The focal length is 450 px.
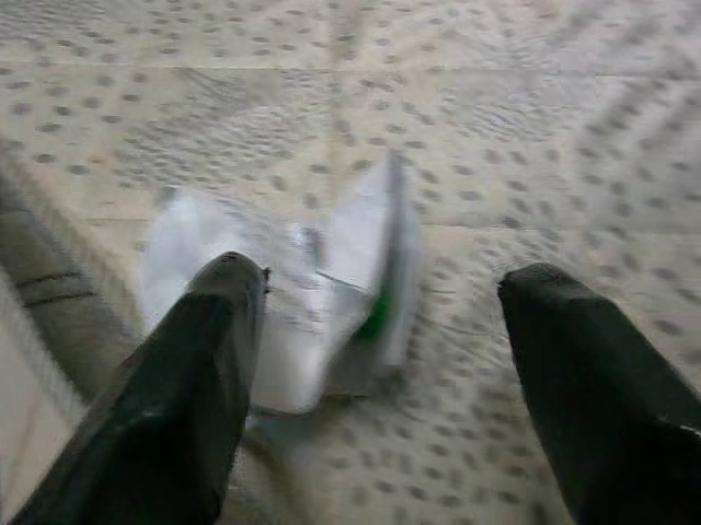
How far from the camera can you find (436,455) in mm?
109

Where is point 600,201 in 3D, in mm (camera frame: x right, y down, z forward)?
(87, -20, 155)

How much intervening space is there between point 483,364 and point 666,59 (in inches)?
7.32

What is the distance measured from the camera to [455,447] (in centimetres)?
11.0

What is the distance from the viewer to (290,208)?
150mm

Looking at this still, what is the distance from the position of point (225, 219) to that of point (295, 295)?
1.42 inches

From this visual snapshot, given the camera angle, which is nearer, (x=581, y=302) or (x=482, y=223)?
(x=581, y=302)

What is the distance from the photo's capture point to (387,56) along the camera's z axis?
0.666 feet

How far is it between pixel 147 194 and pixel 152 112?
0.045m

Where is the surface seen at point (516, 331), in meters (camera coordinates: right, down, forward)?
(0.035, 0.015, 0.093)

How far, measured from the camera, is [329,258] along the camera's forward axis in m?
0.106

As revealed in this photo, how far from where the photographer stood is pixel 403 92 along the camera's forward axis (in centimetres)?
18.8

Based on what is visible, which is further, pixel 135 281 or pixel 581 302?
pixel 135 281

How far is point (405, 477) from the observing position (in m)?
0.106

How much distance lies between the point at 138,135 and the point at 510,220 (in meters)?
0.141

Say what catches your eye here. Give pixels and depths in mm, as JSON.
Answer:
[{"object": "wrapper", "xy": [319, 318], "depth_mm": 105}]

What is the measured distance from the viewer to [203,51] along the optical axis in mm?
201
